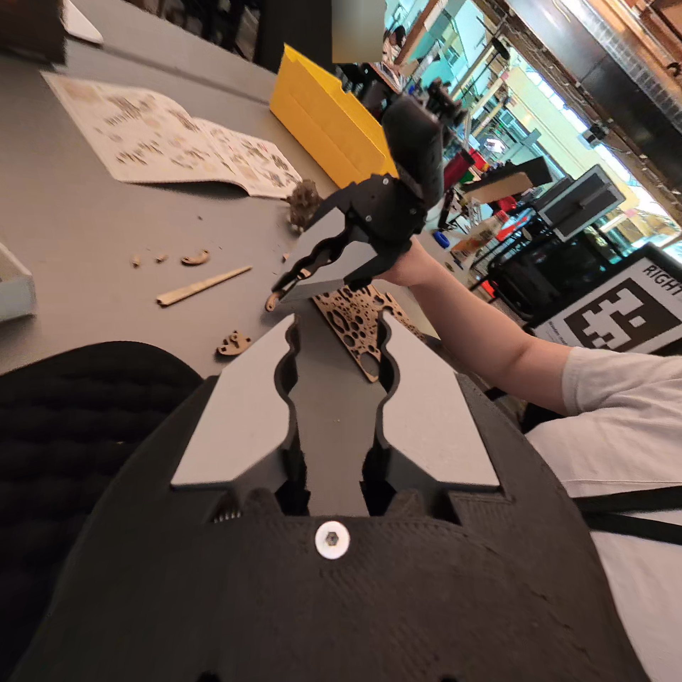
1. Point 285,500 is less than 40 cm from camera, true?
yes
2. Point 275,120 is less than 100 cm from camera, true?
yes
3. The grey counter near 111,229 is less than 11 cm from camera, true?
no
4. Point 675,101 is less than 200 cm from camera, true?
no
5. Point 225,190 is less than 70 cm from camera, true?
yes
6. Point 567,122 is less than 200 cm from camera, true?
no
